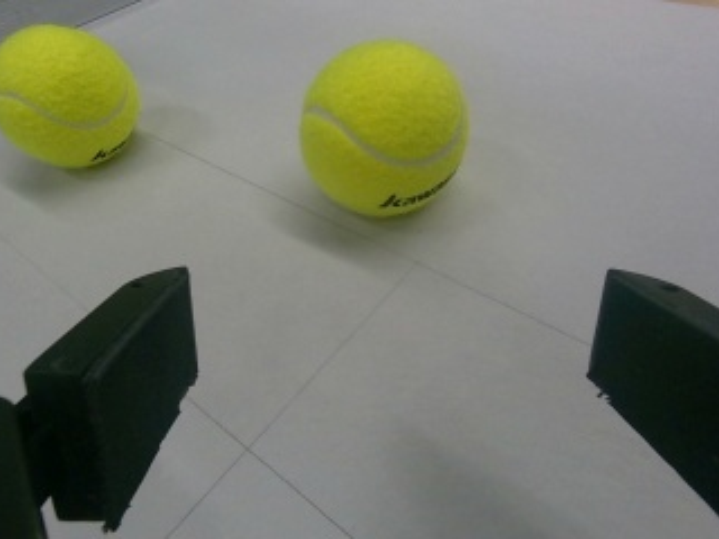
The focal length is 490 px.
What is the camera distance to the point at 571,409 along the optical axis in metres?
0.150

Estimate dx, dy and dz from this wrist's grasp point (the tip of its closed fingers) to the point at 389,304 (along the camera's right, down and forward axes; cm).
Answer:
(0.5, 0.6, 6.9)

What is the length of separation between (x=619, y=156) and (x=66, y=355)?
0.241 meters

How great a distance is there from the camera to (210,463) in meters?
0.145

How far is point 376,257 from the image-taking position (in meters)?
0.197

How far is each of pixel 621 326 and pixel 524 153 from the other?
0.166 meters

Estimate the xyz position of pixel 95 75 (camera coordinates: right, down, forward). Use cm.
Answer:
(-12.1, -8.9, 22.0)

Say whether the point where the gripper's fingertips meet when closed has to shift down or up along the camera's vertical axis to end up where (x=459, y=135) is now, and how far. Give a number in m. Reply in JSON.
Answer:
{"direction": "up", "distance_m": 0.056}

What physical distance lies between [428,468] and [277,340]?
6.7cm

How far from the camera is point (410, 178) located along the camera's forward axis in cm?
17.9

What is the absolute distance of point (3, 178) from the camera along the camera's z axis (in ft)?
0.828

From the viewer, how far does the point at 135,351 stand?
71 millimetres

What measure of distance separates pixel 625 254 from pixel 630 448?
79mm

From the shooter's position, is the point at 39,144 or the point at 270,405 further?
the point at 39,144

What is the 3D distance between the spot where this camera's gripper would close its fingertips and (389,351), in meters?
0.059

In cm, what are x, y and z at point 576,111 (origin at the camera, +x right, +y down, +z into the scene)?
(11.4, -8.3, 25.9)

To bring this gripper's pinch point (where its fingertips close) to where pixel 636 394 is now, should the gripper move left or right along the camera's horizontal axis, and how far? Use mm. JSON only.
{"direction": "right", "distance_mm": 42}

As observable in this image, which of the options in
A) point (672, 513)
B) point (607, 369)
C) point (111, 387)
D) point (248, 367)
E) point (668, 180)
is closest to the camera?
point (111, 387)

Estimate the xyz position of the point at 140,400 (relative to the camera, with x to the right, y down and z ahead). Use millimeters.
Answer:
(-33, 20, 72)

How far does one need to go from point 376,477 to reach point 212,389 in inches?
2.42

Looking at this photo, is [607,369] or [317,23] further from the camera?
[317,23]

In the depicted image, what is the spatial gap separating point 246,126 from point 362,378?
17.1 cm

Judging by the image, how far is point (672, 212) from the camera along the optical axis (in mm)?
204

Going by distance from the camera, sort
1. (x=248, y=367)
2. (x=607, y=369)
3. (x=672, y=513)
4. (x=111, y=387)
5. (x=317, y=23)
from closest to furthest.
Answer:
(x=111, y=387)
(x=607, y=369)
(x=672, y=513)
(x=248, y=367)
(x=317, y=23)

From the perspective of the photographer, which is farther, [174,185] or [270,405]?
[174,185]

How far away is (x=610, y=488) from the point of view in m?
0.134

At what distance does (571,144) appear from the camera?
239mm
